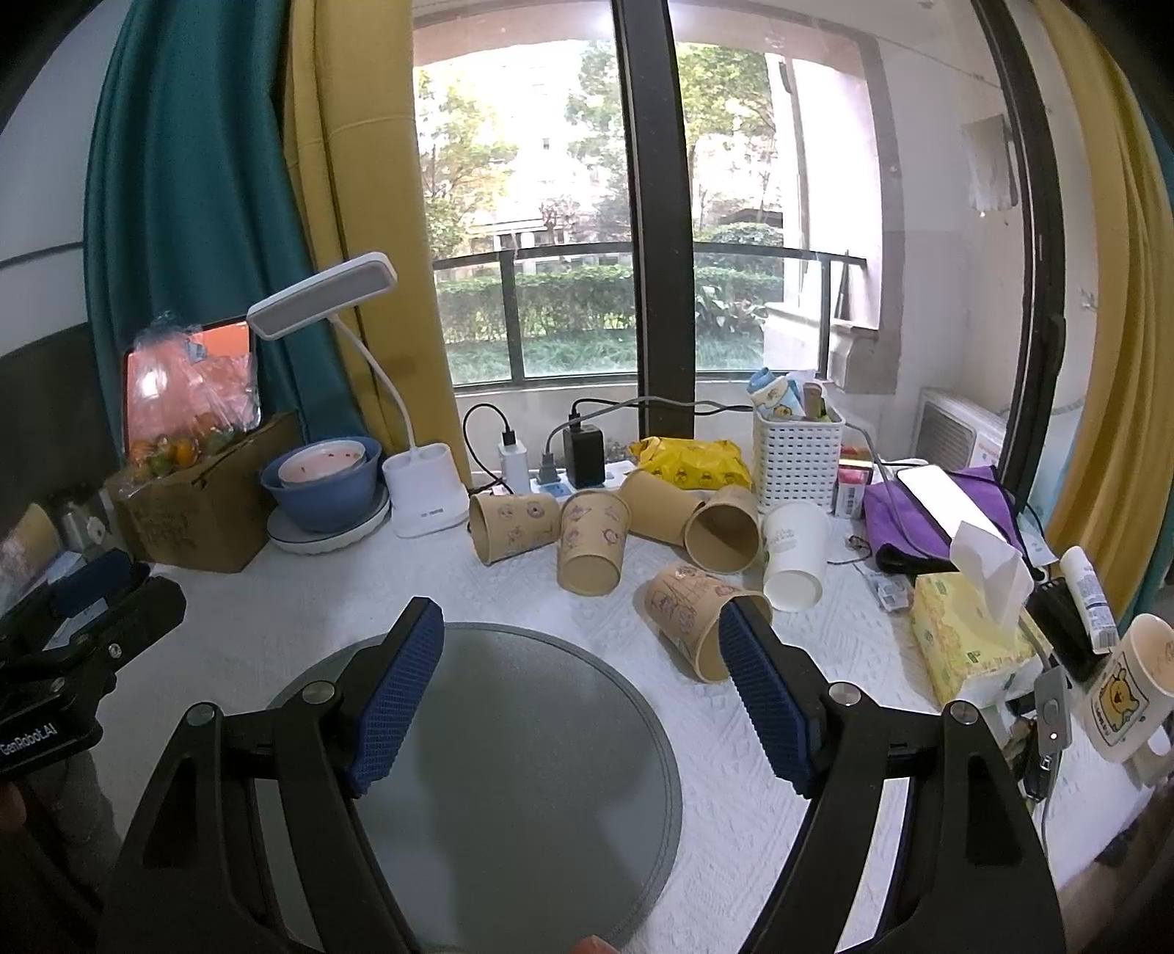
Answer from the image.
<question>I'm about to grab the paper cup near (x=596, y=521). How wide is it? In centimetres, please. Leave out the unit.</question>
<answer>5.6</answer>
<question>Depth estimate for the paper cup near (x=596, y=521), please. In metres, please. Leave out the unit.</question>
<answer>0.391</answer>
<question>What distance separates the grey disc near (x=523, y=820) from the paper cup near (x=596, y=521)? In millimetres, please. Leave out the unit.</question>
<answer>251</answer>
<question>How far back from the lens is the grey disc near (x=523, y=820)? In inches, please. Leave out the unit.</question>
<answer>7.9</answer>
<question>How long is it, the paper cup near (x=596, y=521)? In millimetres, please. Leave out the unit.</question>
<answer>98</answer>
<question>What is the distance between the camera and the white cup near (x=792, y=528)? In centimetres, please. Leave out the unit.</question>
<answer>34.6</answer>
